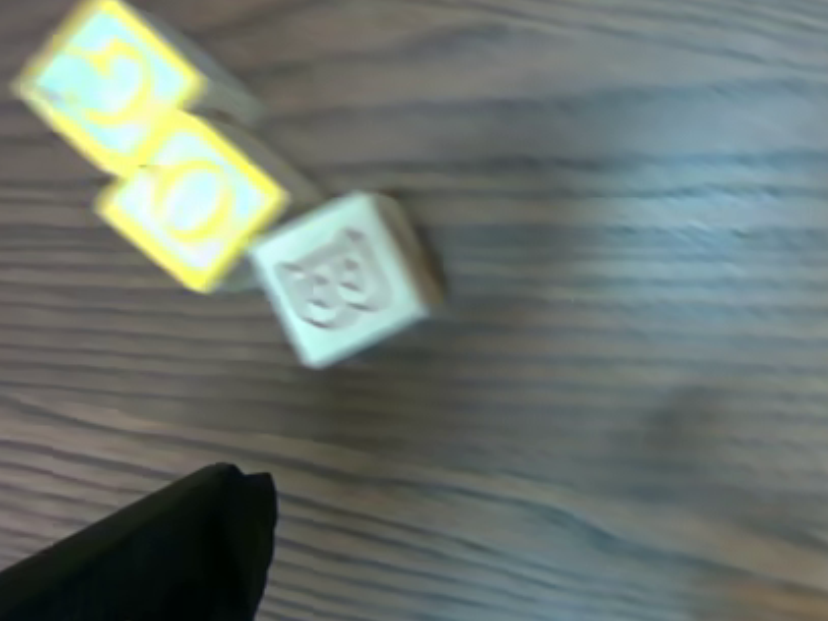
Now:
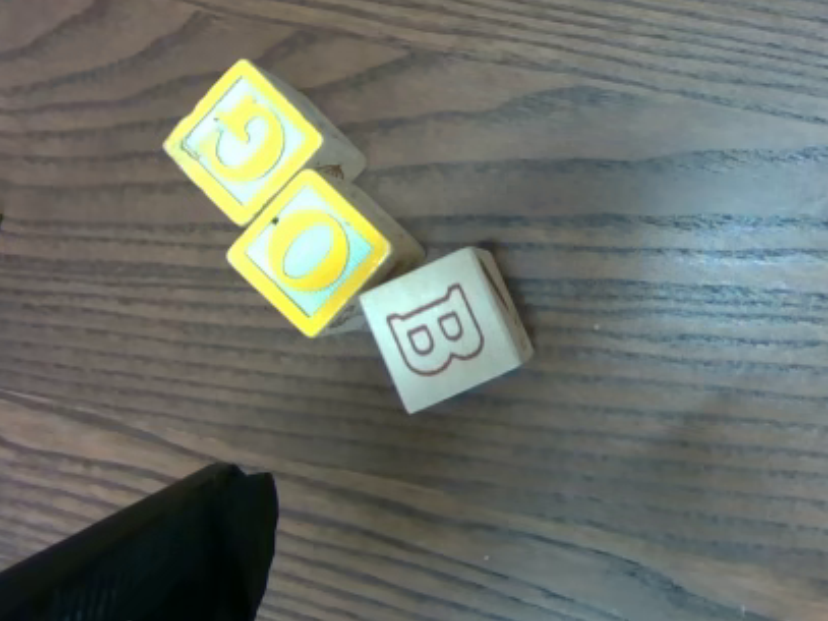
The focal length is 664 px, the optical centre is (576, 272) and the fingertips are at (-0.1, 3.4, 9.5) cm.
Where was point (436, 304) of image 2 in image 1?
[334, 253]
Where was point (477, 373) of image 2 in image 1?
[380, 324]
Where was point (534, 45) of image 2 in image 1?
out of view
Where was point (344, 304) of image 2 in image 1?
[238, 257]
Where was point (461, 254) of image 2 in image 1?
[359, 200]
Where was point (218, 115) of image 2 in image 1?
[76, 52]
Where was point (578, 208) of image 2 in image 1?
[489, 151]
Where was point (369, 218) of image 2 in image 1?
[257, 165]
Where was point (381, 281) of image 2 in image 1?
[275, 232]
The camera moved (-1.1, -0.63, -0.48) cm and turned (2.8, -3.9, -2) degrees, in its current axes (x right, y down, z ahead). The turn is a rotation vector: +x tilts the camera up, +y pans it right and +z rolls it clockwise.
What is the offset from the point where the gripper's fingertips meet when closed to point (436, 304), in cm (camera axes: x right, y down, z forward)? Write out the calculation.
Match in image 1: (334, 253)
Lens distortion: small
Corrected for the turn = (334, 253) rotated by (-2.8, 3.9, 2) degrees = (384, 278)
Disparity in x = 384 - 436 = -52 px
Pixels from centre = 384 - 576 = -192 px
Depth = (focal length × move right - pixels from centre × move ahead) / disparity = (664 × (-1.1) - (-192) × (-0.48)) / (-52) = (-730.4 - 92.16) / (-52) = -822.56 / (-52) = 15.8 cm
Right of the camera = (x - centre x) × depth / focal length = (436 - 576) × 15.8 / 664 = -3.3 cm
Down from the camera = (y - centre y) × depth / focal length = (304 - 272) × 15.8 / 664 = 0.8 cm
Offset = (right, down, depth) - fingertips = (-3.3, 0.8, 15.8) - (-0.1, 3.4, 9.5) = (-3.2, -2.6, 6.3) cm
Would closing now pinch that exact spot? no
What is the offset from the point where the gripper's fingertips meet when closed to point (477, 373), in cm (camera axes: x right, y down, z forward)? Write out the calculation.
Match in image 1: (380, 324)
Lens distortion: small
Corrected for the turn = (380, 324) rotated by (-2.8, 3.9, 2) degrees = (425, 350)
Disparity in x = 425 - 477 = -52 px
Pixels from centre = 425 - 576 = -151 px
Depth = (focal length × move right - pixels from centre × move ahead) / disparity = (664 × (-1.1) - (-151) × (-0.48)) / (-52) = (-730.4 - 72.48) / (-52) = -802.88 / (-52) = 15.4 cm
Right of the camera = (x - centre x) × depth / focal length = (477 - 576) × 15.4 / 664 = -2.3 cm
Down from the camera = (y - centre y) × depth / focal length = (373 - 272) × 15.4 / 664 = 2.3 cm
Offset = (right, down, depth) - fingertips = (-2.3, 2.3, 15.4) - (-0.1, 3.4, 9.5) = (-2.2, -1.1, 5.9) cm
Would closing now pinch that exact spot? no
